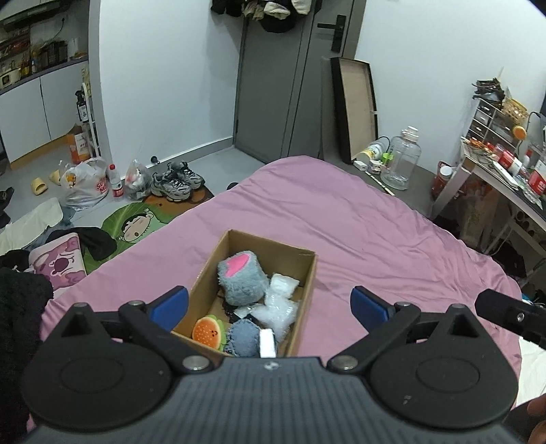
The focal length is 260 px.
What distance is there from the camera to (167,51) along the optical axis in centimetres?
101.3

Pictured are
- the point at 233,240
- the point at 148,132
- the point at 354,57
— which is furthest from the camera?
the point at 148,132

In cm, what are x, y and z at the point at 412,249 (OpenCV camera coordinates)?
(34.3, 5.2, 54.7)

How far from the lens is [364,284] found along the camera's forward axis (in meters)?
0.452

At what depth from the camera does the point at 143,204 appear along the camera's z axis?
1213 mm

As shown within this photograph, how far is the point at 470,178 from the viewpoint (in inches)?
31.64

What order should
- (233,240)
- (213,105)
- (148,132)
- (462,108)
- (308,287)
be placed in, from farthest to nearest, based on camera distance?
(213,105) > (148,132) > (462,108) > (233,240) > (308,287)

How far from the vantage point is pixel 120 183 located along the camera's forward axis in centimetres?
118.5

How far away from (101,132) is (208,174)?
71.0 cm

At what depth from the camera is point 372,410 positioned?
0.136ft

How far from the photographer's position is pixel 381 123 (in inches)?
41.71

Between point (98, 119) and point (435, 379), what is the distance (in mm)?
1505

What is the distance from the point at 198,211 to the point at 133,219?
0.757m

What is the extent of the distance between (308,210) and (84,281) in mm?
523

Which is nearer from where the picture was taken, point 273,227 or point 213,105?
point 273,227

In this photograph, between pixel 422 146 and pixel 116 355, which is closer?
pixel 116 355

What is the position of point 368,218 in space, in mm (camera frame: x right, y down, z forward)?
(248, -23, 611)

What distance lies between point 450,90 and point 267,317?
1112 mm

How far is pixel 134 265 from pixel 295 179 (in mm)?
473

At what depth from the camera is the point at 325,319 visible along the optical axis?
401 mm

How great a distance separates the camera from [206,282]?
36.7cm

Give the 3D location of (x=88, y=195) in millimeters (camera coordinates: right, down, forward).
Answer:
(-982, -175, 1110)
